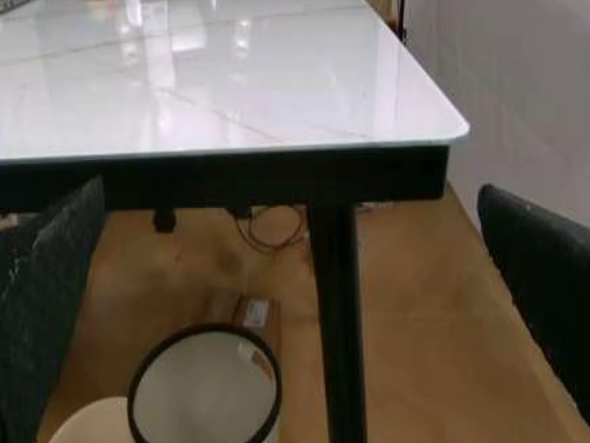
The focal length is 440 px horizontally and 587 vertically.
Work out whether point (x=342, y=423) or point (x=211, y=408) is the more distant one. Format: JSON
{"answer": "point (x=211, y=408)"}
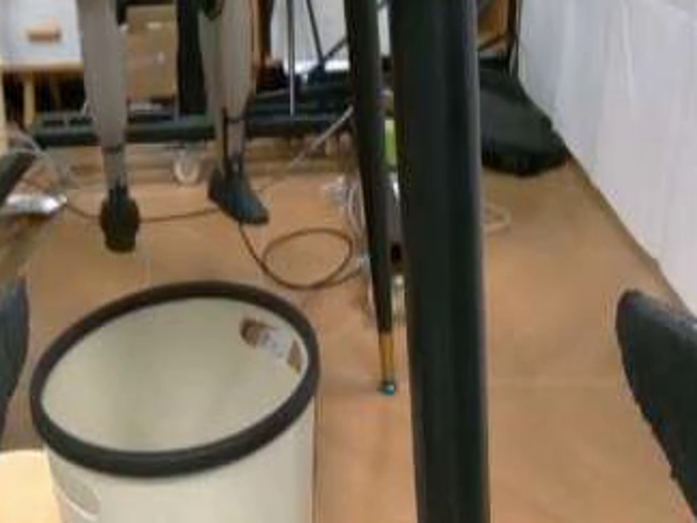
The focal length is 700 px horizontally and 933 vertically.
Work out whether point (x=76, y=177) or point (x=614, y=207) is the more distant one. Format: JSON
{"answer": "point (x=76, y=177)"}
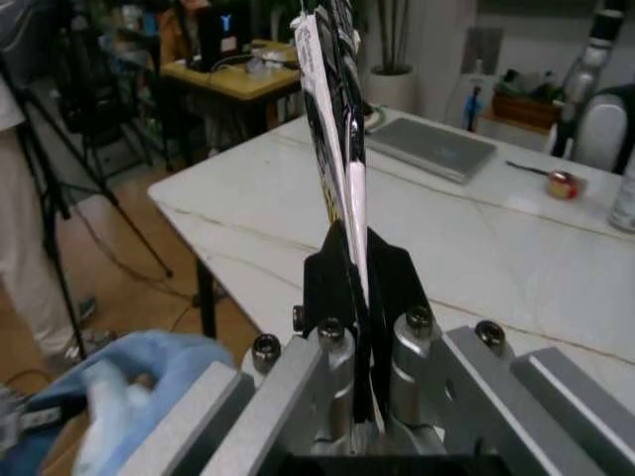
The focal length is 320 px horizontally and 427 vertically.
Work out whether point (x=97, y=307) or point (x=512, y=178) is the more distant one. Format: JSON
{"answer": "point (x=97, y=307)"}
